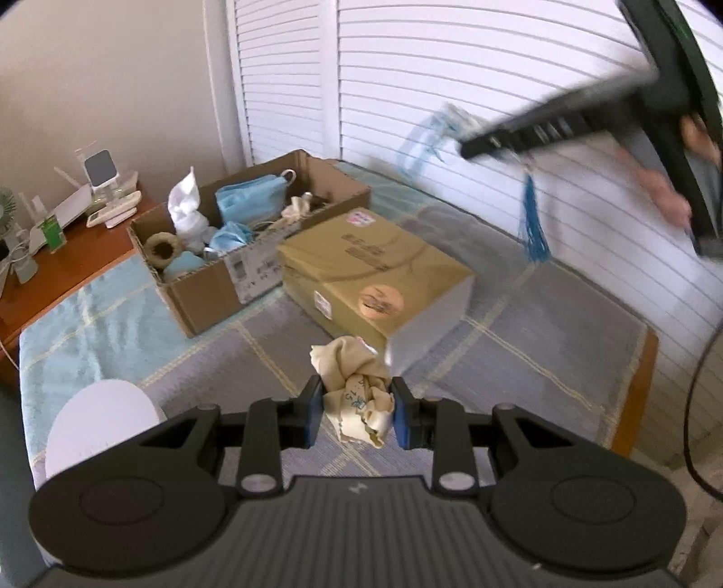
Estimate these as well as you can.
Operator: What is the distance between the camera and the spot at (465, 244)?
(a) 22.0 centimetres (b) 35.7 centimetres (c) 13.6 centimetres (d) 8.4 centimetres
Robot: b
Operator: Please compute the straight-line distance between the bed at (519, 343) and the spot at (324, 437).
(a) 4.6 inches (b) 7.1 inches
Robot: b
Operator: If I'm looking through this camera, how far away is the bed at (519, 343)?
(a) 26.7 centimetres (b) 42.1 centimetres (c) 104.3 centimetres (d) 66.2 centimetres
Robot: a
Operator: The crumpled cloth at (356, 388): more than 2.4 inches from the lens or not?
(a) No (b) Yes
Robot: b
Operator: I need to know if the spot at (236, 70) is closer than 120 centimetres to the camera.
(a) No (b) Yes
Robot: b
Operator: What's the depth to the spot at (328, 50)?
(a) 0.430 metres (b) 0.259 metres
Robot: a
